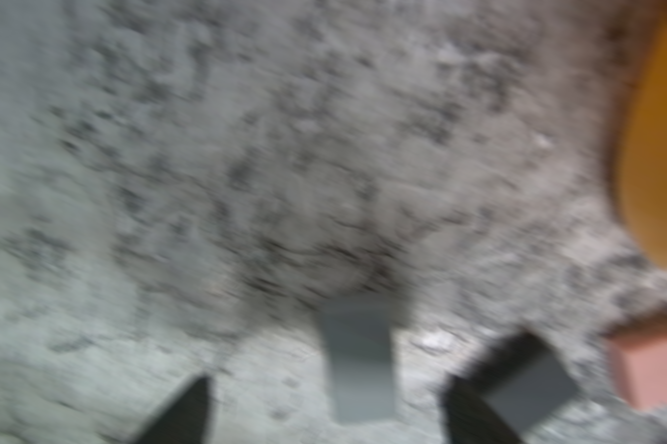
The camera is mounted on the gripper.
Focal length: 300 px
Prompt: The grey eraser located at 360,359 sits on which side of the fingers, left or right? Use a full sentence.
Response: To bring the tool in line with the grey eraser located at 360,359, nudge it right.

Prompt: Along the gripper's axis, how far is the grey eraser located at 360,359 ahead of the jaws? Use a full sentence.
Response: The along-axis distance from the fingertips to the grey eraser located at 360,359 works out to 9 millimetres.

